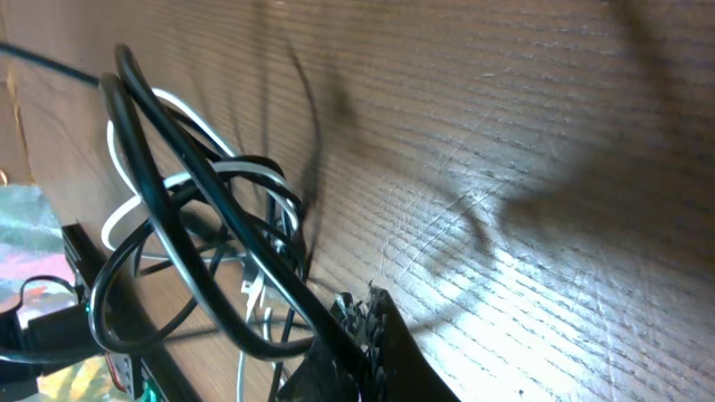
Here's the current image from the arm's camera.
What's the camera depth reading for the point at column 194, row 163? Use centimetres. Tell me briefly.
About 7.9cm.
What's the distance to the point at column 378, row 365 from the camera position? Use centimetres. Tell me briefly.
Roughly 6.7cm.
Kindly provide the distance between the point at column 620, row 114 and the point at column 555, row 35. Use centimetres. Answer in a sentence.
The distance is about 2.7cm.
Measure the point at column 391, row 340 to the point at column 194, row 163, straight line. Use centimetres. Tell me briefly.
Best guess: 5.5cm.
